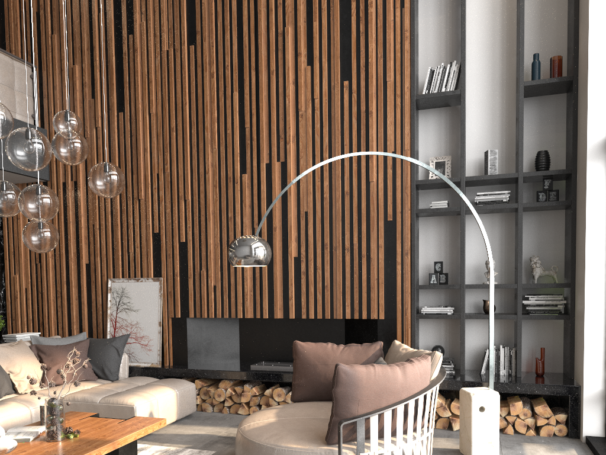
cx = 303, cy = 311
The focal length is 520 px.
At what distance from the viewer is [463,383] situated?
472 cm

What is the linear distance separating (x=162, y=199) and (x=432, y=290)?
10.2 ft

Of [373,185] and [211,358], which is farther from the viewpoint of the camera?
[211,358]

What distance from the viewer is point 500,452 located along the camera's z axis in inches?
162

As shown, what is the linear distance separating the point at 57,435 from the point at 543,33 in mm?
5442

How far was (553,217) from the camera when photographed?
5.01 m

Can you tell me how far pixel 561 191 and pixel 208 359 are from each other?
406cm

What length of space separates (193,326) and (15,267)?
2.57 m

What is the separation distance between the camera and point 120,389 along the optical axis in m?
4.95

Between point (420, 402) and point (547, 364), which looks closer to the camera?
point (420, 402)

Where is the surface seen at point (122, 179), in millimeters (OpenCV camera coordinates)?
(-1218, -896, 3501)

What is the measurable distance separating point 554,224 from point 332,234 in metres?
2.14

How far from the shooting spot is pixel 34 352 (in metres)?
5.29

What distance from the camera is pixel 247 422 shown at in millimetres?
3659

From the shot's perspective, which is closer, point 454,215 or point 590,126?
point 590,126

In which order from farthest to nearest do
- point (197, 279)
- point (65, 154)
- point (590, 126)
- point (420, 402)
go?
1. point (197, 279)
2. point (590, 126)
3. point (65, 154)
4. point (420, 402)

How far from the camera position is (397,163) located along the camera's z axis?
4.95 metres

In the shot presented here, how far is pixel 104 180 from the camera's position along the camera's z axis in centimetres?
341

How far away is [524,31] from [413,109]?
1298mm

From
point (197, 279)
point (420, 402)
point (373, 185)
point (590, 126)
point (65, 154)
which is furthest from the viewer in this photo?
point (197, 279)

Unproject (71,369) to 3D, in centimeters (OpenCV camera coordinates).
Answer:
(-235, 58, 526)

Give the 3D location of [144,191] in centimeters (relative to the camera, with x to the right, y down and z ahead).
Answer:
(-179, -136, 585)

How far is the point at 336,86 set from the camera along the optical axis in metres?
5.08
